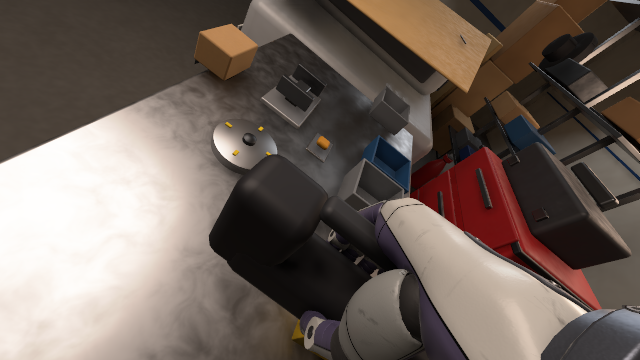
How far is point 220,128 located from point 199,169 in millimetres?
127

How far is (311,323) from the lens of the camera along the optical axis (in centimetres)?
14.7

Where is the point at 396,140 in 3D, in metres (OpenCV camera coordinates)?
(0.398, -0.206, 1.289)

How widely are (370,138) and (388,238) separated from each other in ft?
3.522

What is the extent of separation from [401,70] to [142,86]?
2.031 metres

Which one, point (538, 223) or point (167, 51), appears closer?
point (538, 223)

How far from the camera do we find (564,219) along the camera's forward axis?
1.028 metres

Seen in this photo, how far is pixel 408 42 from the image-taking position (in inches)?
48.93

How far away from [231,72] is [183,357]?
0.727 metres

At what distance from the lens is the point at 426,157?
3595mm

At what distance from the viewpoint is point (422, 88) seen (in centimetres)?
226.6

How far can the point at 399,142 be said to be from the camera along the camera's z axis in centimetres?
129.6

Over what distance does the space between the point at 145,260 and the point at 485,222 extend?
4.327ft

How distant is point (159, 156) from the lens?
55.7 cm

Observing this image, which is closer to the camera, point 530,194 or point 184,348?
point 184,348

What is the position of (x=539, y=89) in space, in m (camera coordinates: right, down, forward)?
(2.406, -0.992, 2.714)

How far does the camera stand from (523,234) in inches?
41.52

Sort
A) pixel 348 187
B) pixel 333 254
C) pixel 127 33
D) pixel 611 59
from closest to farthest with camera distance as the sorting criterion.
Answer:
1. pixel 333 254
2. pixel 348 187
3. pixel 127 33
4. pixel 611 59

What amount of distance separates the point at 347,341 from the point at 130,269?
0.470 meters

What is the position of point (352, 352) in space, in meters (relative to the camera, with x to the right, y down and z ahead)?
(0.013, 0.070, 0.101)

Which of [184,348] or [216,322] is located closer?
[184,348]

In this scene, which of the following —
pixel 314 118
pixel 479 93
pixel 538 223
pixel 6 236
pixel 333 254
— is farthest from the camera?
pixel 479 93

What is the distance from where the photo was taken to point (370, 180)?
0.854m
